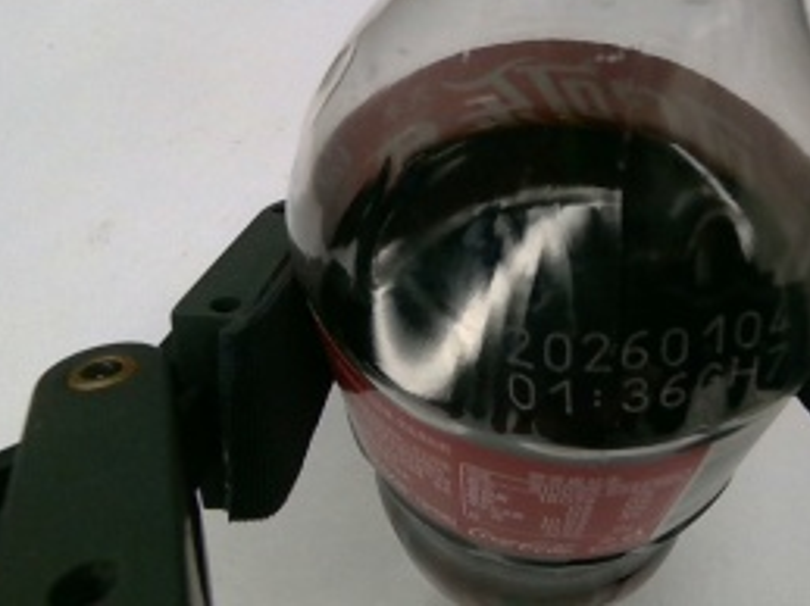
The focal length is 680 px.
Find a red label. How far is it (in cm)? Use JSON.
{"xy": [539, 507], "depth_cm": 7.6}
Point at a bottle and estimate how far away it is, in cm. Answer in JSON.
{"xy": [580, 226], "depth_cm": 6.5}
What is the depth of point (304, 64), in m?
0.300
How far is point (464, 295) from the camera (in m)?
0.067
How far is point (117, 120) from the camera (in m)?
0.276
